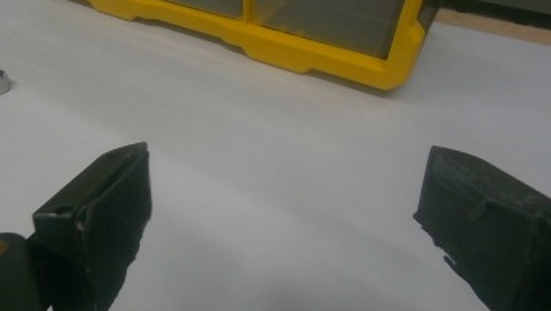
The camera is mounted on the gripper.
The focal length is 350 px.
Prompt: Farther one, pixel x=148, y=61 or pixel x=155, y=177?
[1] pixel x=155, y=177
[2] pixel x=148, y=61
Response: 2

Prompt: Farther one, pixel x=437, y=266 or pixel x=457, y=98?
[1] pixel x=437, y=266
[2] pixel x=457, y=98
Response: 2

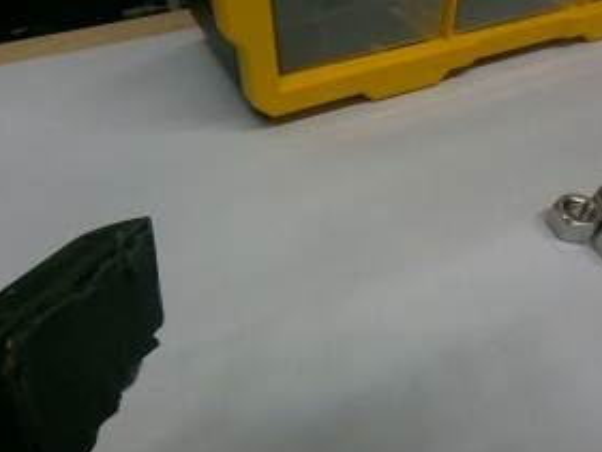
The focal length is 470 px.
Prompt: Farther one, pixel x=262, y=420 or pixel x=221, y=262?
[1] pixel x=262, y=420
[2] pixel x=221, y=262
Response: 2

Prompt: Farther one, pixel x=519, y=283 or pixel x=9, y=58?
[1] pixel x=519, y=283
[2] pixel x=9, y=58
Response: 2

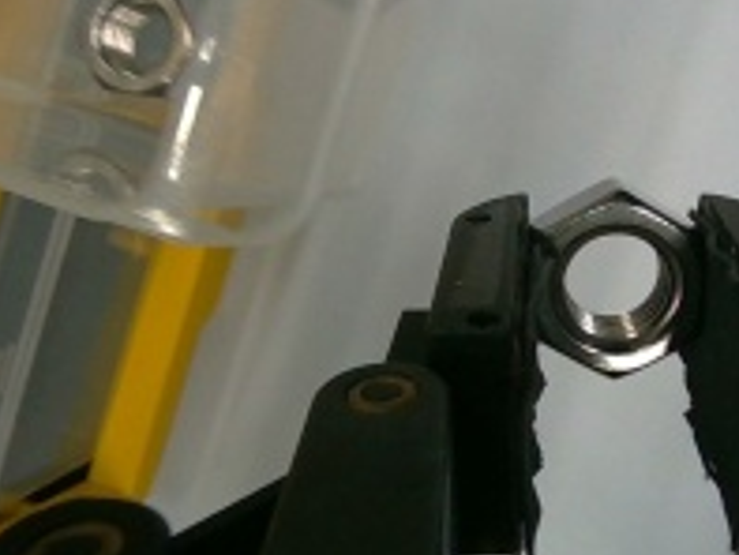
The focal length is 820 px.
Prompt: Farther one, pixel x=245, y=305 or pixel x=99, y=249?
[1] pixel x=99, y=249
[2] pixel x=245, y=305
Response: 2

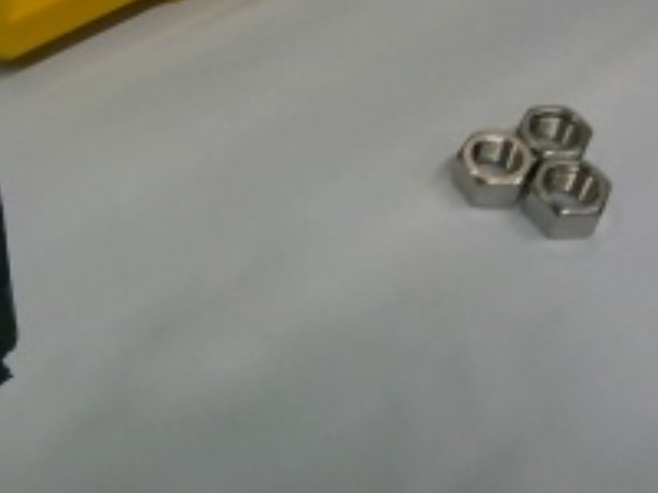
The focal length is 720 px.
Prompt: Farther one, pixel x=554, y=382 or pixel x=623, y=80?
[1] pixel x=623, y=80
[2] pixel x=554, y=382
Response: 1

